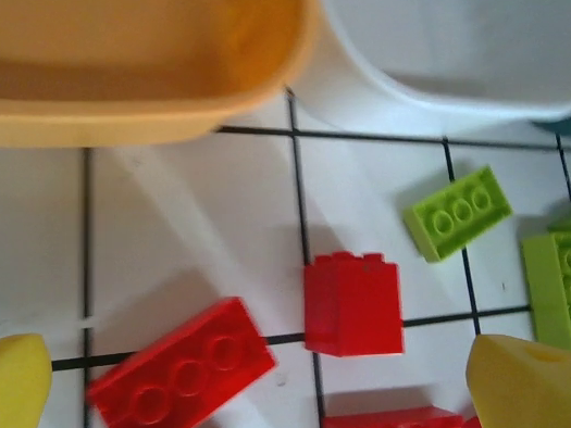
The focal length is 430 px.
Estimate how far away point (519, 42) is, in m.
0.25
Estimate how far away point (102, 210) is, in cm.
18.2
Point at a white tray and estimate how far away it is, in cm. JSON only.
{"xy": [449, 23], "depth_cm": 27.4}
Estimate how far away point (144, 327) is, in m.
0.18
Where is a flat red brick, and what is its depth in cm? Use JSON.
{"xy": [183, 376], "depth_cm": 15.9}
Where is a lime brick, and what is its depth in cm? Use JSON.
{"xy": [457, 212], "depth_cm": 23.7}
